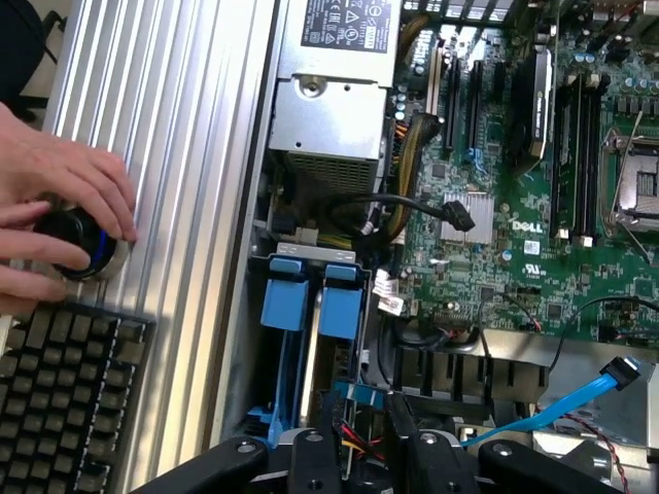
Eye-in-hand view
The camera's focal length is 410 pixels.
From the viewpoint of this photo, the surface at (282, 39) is 23.5 cm away.
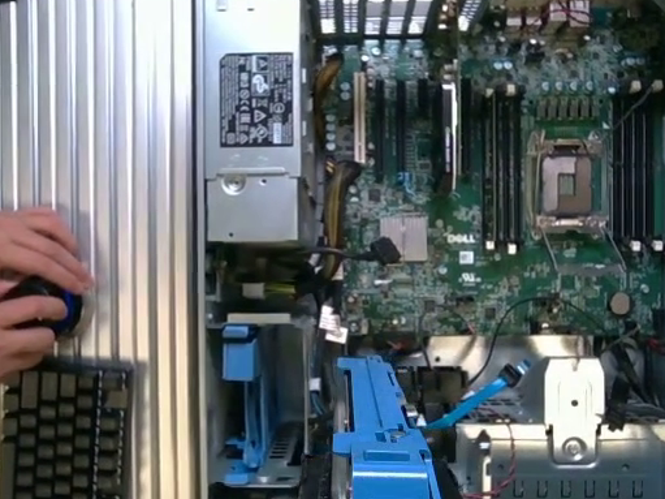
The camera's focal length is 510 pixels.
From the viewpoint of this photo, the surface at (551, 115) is 49.2 cm away.
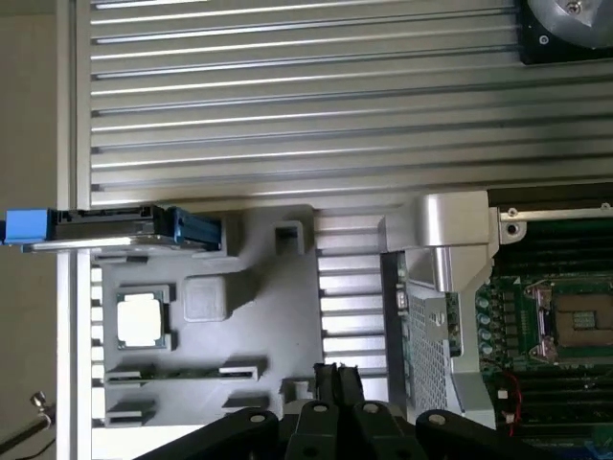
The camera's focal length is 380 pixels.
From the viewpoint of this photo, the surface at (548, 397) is 33.5 cm away.
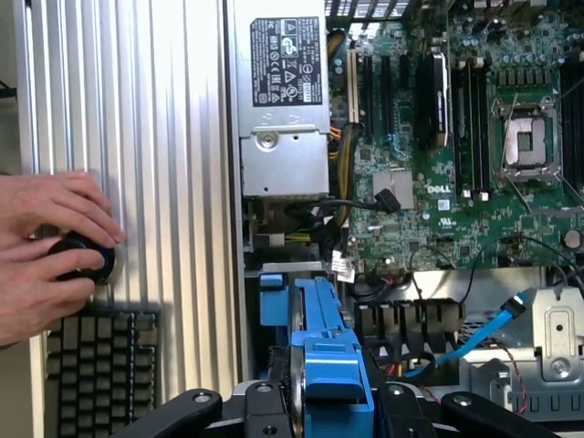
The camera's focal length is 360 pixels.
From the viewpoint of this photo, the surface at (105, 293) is 42.9 cm away.
